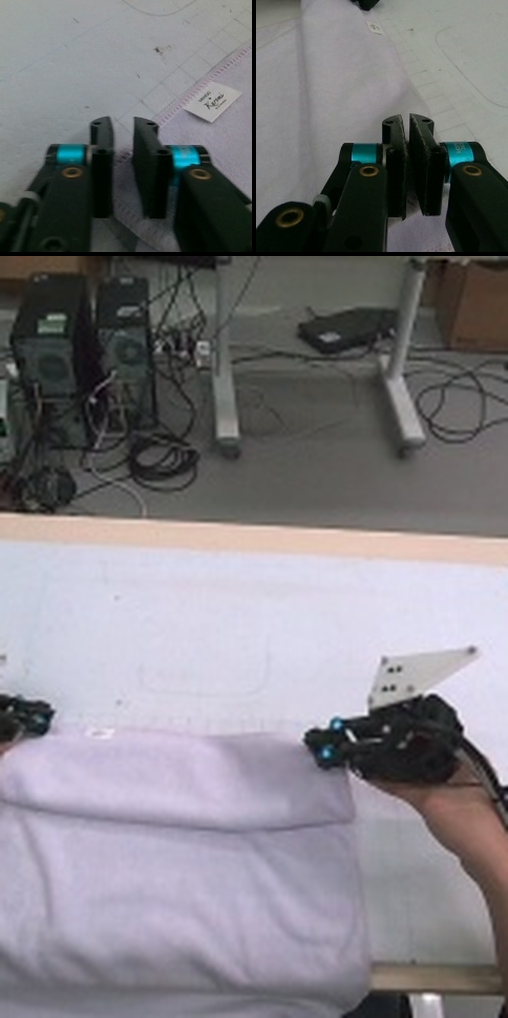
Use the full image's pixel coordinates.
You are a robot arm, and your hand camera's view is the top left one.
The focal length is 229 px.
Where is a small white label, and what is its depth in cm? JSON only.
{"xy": [212, 100], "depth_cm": 13.5}
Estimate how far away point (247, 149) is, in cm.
12.4
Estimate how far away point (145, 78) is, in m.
0.136
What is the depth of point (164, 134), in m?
0.114
